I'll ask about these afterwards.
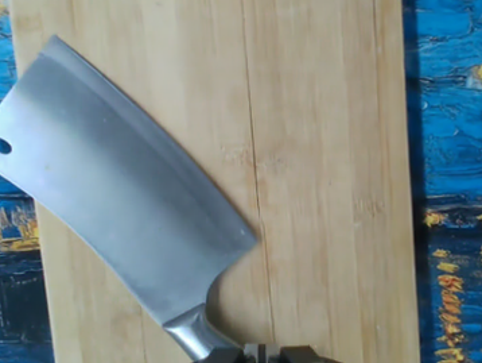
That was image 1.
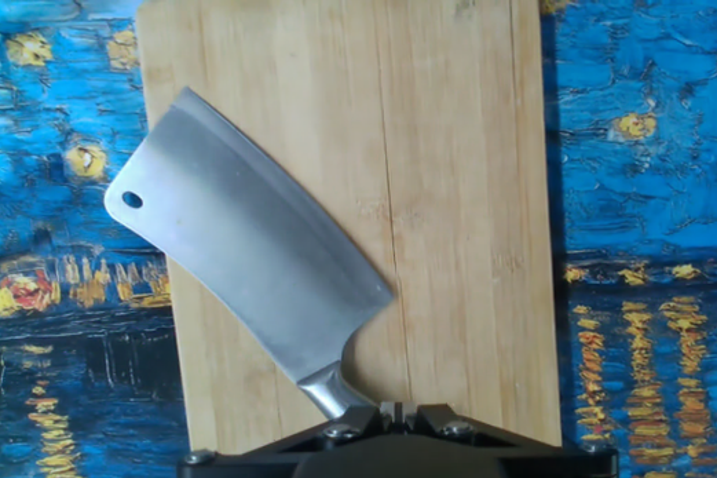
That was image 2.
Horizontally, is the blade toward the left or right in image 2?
Left.
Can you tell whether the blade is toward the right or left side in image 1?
Left.
